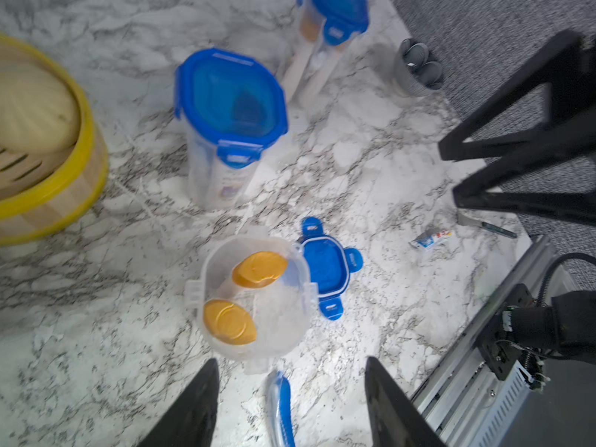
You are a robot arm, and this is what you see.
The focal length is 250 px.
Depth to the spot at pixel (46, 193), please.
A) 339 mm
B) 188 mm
B
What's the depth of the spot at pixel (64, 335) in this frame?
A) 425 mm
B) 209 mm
B
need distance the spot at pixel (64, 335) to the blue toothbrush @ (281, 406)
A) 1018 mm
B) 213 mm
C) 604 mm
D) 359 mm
B
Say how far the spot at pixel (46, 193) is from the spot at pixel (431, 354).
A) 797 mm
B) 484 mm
B
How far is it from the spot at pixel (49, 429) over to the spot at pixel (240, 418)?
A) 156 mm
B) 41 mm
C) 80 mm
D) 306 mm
A
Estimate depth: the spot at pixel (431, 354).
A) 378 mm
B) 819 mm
A
